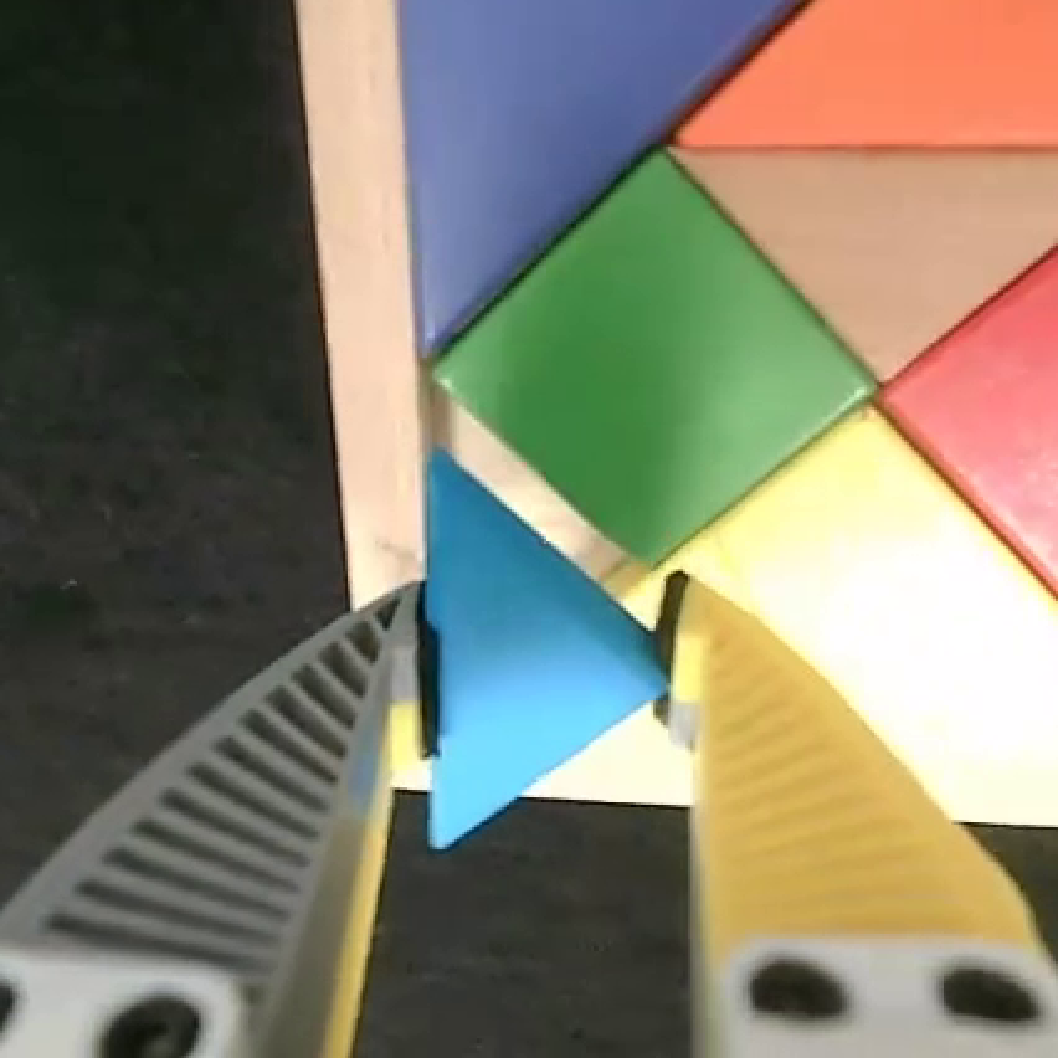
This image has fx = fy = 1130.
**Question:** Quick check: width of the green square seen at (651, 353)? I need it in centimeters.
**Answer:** 3.6

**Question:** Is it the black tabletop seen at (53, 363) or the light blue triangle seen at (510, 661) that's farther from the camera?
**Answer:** black tabletop

